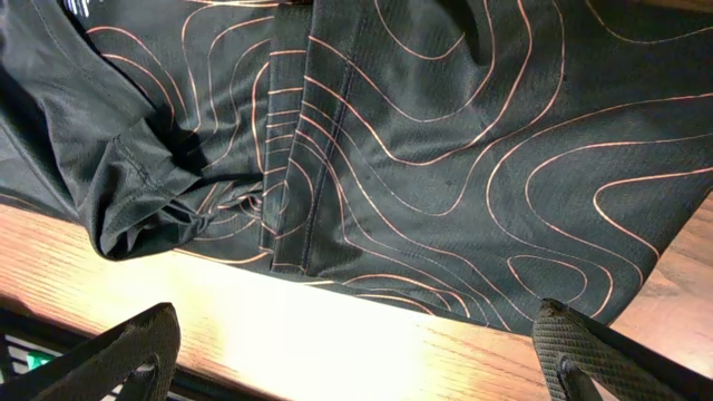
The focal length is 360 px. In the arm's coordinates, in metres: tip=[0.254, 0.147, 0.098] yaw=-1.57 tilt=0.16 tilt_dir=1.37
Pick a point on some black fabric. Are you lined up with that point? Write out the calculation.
Black fabric: at (435, 156)
Where the gripper would land: (386, 185)
Offset right in the picture ~ 0.024 m
Offset up in the picture ~ 0.018 m
Picture right, in the arm's axes = (cos(yaw), sin(yaw)) = (cos(-1.57), sin(-1.57)) = (0.001, -1.000)
Picture up, in the arm's axes = (-sin(yaw), cos(yaw)) = (1.000, 0.001)
Move = offset right * picture right + offset up * picture up = 0.024 * (0.001, -1.000) + 0.018 * (1.000, 0.001) = (0.018, -0.024) m
Target = tip + move = (0.254, 0.147) + (0.018, -0.024) = (0.272, 0.123) m
Distance to move = sqrt(0.018**2 + (-0.024)**2) = 0.030 m
Lined up (within 0.02 m)? 0.030 >= 0.02, so no
